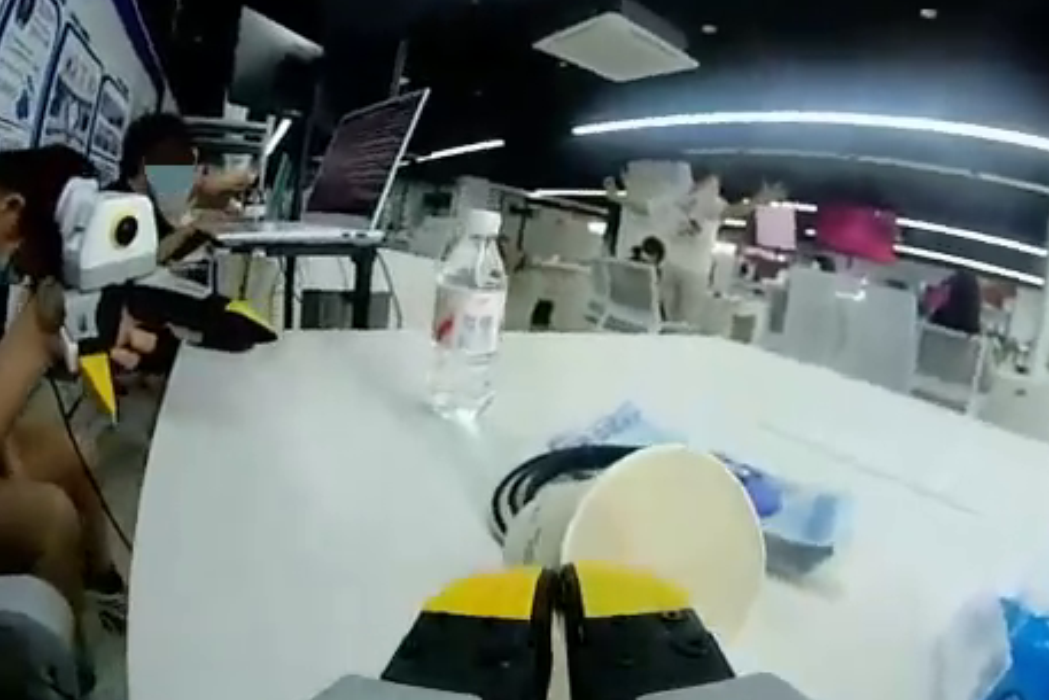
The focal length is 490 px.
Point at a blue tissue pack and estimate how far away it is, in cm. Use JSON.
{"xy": [804, 522], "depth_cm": 26.7}
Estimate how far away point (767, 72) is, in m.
3.230
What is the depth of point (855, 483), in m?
0.385
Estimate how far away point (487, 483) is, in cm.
31.6
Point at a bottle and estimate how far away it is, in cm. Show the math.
Location: (471, 269)
Edges: (461, 418), (477, 210)
Size in pixels = √((477 - 461)² + (418 - 210)²) = 209 px
Physical size ≈ 17.6 cm
Depth = focal length · physical size / size in pixels = 490 · 17.6 / 209 = 41.3 cm
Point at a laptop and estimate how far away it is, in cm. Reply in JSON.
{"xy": [370, 143], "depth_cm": 75.3}
